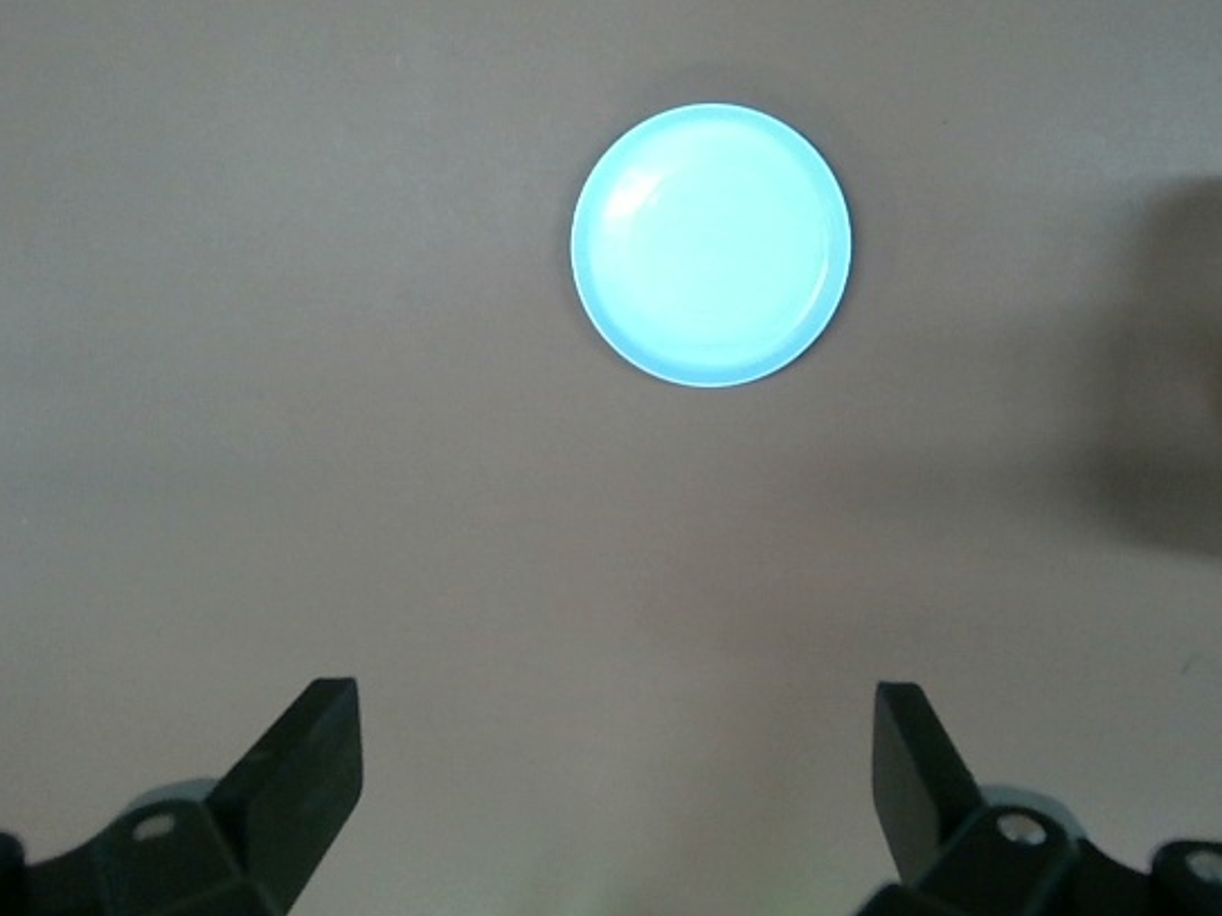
I'm wondering whether the blue plate is less wide than 20 in. Yes or no?
yes
